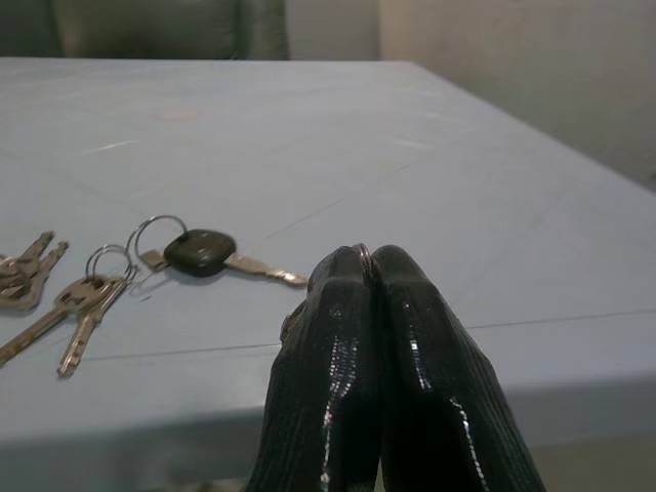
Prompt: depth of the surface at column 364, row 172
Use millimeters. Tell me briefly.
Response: Close to 323 mm.

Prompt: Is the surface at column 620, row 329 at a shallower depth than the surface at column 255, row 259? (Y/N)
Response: Y

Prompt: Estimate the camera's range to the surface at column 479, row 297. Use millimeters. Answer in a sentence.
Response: The camera is 196 mm from the surface at column 479, row 297.

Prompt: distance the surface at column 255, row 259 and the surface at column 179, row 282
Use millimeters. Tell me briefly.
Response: Around 40 mm, point to point.

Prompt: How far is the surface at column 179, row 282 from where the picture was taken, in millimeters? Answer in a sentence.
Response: The surface at column 179, row 282 sits about 204 mm away.

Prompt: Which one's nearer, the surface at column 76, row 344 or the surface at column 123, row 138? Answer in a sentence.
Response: The surface at column 76, row 344 is nearer.

